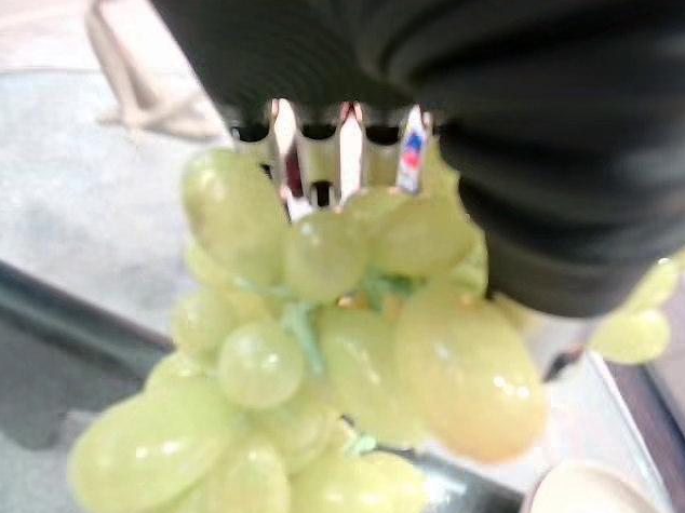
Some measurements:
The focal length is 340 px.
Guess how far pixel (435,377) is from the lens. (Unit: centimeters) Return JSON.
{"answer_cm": 7.1}
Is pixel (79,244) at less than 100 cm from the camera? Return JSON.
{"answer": true}
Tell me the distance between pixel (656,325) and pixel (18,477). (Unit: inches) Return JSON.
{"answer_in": 26.3}
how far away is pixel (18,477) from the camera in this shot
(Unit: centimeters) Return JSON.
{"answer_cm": 42.5}
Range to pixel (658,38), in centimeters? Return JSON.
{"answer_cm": 3.9}
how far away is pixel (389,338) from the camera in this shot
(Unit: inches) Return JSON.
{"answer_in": 3.5}
